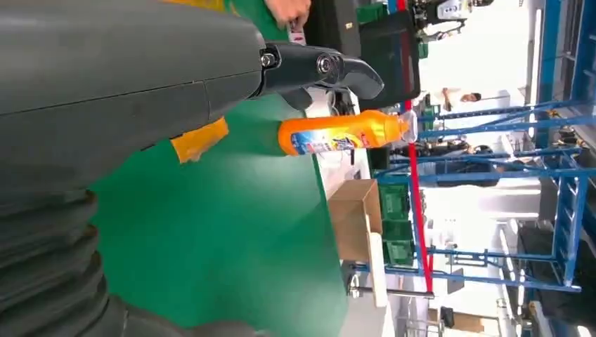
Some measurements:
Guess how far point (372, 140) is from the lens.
Approximately 58.7 cm.
